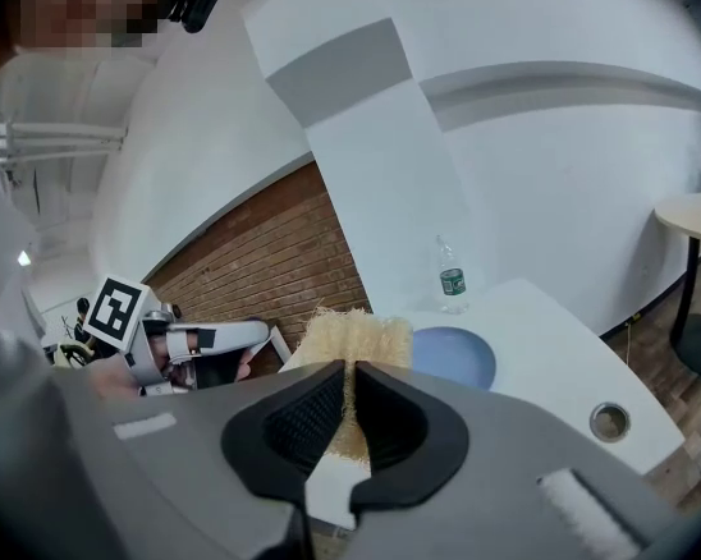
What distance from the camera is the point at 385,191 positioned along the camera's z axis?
569mm

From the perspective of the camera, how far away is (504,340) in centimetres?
34.7

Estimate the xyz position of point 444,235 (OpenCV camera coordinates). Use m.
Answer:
(0.297, -0.137, 0.562)

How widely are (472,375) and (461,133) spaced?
2.754 ft

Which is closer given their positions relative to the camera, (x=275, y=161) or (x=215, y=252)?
(x=275, y=161)

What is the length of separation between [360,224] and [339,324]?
542mm

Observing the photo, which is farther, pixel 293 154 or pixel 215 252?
pixel 215 252

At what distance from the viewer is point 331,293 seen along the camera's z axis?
971 mm

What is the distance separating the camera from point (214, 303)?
127.4 centimetres

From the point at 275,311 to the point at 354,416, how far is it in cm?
111.3

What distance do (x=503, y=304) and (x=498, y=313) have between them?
46mm

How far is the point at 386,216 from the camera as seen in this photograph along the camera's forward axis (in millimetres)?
594

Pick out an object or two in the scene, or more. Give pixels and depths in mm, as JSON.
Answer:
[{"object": "sponge", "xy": [349, 344], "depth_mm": 124}, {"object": "blue plate", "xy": [453, 357], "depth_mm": 375}]

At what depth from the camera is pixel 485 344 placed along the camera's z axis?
0.33 meters

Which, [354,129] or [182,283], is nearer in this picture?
[354,129]

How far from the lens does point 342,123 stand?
20.65 inches

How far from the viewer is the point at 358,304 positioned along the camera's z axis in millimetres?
954

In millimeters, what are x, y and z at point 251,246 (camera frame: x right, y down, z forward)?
(-563, -188, 1011)
